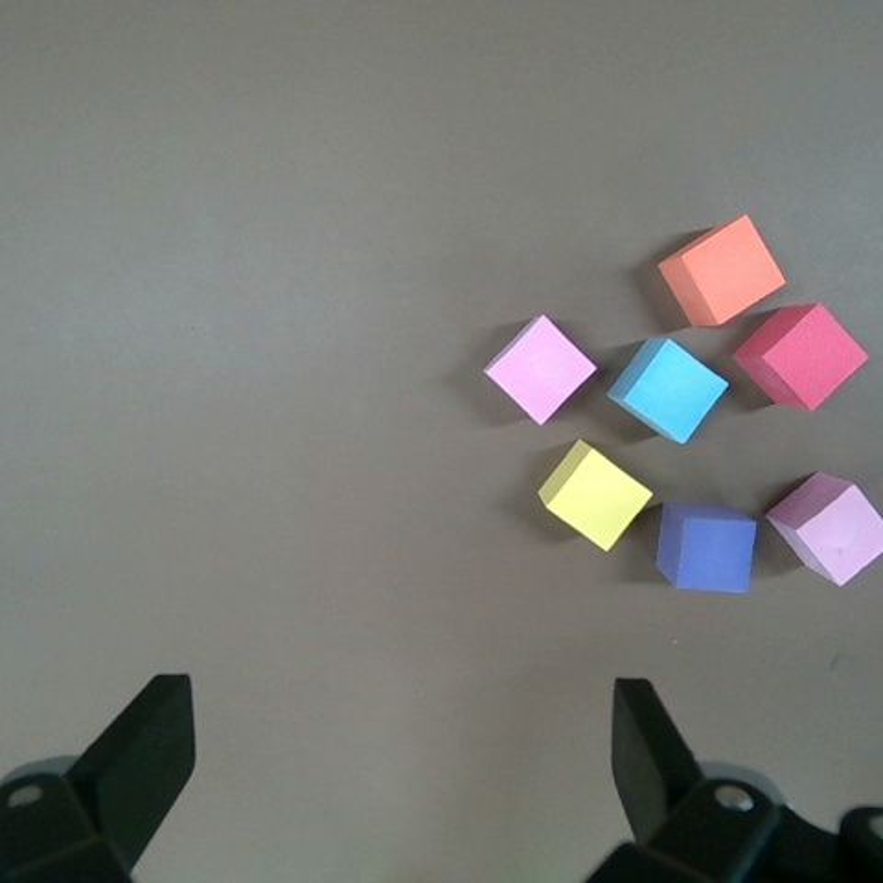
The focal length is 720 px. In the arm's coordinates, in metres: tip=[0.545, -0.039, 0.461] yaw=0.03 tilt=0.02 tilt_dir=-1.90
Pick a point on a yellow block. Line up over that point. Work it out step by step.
Yellow block: at (591, 495)
Spot straight below the gripper: (440, 462)
Gap right in the picture ≈ 0.121 m
Gap up in the picture ≈ -0.022 m
Picture right, in the arm's axes = (cos(yaw), sin(yaw)) = (cos(0.03), sin(0.03)) = (1.000, 0.030)
Picture up, in the arm's axes = (-sin(yaw), cos(yaw)) = (-0.030, 1.000)
Move = gap right × picture right + gap up × picture up = 0.121 × (1.000, 0.030) + (-0.022) × (-0.030, 1.000) = (0.122, -0.018) m
New position = tip + move = (0.545, -0.039) + (0.122, -0.018) = (0.667, -0.057) m
Distance to move = √(0.122² + (-0.018)²) = 0.123 m
Lined up before the move (within 0.02 m)? 0.123 ≥ 0.02, so no
